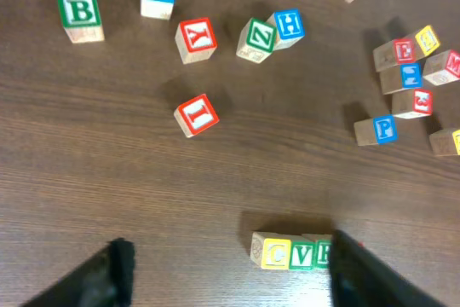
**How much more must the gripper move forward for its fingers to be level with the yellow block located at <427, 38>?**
0.308 m

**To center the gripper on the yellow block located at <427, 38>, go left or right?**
right

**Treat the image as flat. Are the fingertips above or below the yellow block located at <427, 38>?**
below

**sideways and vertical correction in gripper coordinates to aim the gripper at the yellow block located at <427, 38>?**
right by 0.262 m / up by 0.051 m

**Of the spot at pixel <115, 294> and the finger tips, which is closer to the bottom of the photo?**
the spot at pixel <115, 294>

